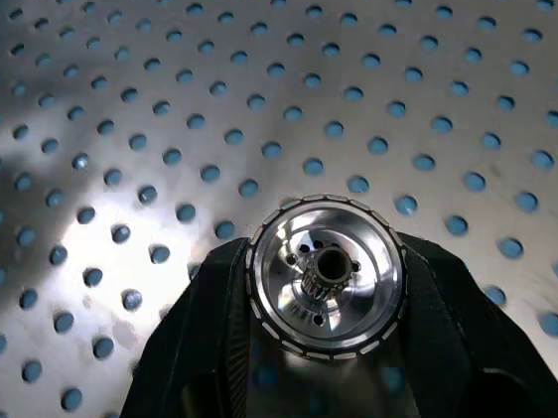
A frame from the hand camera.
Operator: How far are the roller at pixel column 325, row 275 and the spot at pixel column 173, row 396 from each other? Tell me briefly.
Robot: Roughly 0.045 m in a straight line.
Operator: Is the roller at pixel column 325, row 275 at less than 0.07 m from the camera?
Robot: no
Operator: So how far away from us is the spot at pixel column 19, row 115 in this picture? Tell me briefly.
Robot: About 0.148 m from the camera.
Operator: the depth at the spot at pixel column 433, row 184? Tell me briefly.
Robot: Approximately 0.123 m.
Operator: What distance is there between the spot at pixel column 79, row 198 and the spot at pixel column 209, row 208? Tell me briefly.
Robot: approx 0.046 m
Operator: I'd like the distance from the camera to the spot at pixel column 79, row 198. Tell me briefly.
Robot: Maybe 0.131 m.
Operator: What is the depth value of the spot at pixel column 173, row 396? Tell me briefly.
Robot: Somewhere near 0.055 m.
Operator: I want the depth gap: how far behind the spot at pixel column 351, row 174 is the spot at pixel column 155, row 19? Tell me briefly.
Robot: It's 0.033 m deeper.
